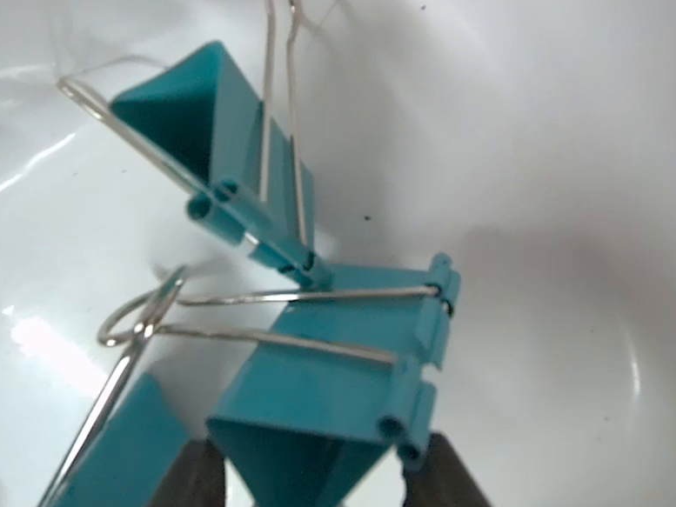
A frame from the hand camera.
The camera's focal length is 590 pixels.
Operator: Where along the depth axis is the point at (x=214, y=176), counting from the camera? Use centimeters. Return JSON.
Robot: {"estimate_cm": 8.2}
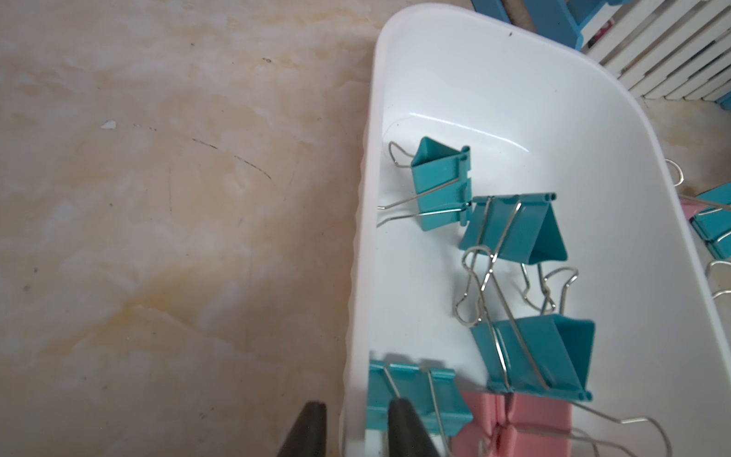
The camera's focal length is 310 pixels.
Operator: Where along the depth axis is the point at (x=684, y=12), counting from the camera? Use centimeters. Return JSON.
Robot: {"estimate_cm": 23.8}
